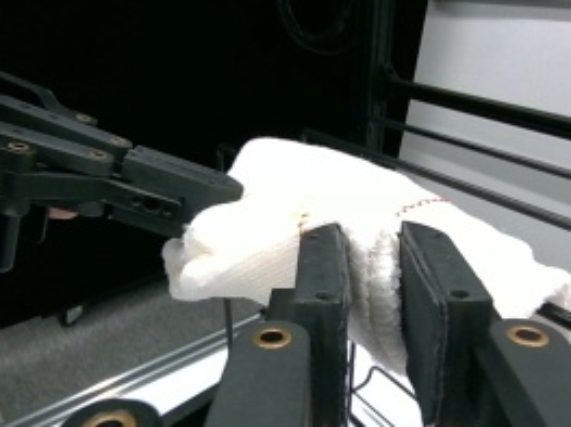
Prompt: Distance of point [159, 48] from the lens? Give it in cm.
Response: ~116 centimeters

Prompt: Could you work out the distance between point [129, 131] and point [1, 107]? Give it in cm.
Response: ~108 centimeters

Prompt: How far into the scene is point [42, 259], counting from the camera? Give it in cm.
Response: ~133 centimeters

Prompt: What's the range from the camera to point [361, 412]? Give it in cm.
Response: ~41 centimeters

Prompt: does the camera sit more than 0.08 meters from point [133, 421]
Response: no

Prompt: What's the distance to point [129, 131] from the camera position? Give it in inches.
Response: ~47 inches

